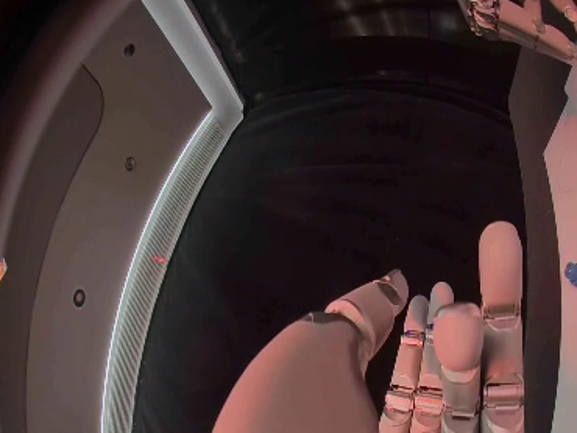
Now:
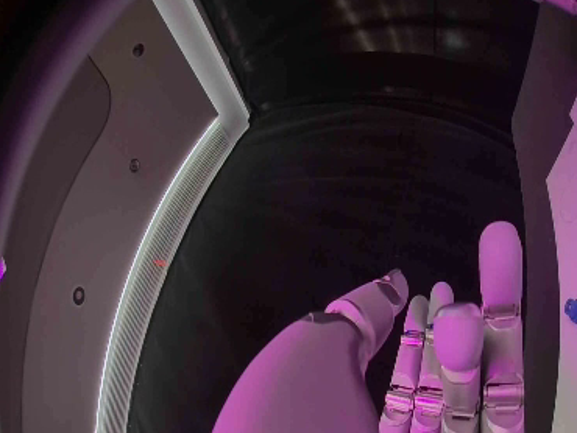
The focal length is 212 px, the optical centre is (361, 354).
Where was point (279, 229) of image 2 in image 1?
[279, 218]
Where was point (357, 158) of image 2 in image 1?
[355, 143]
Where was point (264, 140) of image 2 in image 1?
[259, 132]
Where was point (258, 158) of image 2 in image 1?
[254, 149]
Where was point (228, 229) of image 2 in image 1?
[227, 222]
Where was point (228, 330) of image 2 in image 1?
[231, 321]
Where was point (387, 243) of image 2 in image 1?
[388, 225]
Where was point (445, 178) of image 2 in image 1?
[443, 160]
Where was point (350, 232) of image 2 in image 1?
[350, 217]
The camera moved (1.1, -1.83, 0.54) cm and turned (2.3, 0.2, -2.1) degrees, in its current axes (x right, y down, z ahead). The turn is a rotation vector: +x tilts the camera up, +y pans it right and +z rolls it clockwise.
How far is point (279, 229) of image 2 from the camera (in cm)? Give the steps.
Match in image 1: (279, 218)
Lens distortion: too large to triangulate
Depth ≈ 74.3 cm
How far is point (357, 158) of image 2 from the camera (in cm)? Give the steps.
Match in image 1: (355, 143)
Lens distortion: too large to triangulate
Depth ≈ 70.9 cm
